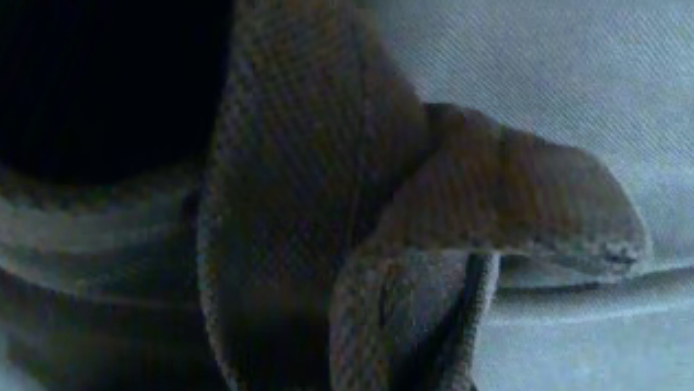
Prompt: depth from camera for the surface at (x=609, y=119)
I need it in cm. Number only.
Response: 14.1

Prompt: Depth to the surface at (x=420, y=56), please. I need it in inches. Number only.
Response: 5.3

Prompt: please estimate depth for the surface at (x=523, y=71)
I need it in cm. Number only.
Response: 13.5

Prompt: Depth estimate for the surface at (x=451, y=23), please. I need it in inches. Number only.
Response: 5.1

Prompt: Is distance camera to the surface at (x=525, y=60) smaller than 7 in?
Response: Yes.

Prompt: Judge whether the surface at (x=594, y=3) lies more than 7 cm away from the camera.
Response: Yes.

